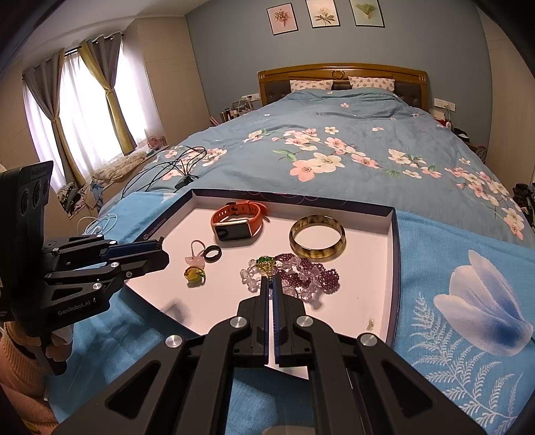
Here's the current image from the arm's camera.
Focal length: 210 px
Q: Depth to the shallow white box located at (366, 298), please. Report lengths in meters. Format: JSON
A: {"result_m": 0.159}
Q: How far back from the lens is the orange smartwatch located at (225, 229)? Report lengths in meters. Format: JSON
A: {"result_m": 0.236}
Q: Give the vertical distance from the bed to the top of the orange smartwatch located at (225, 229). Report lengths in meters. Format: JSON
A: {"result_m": 0.024}
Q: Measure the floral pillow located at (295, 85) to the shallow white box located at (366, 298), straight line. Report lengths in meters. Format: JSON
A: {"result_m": 2.144}
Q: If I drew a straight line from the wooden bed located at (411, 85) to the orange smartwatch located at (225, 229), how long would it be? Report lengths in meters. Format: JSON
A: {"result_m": 2.125}
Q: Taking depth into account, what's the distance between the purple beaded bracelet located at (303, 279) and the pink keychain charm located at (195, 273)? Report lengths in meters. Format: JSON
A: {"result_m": 0.111}
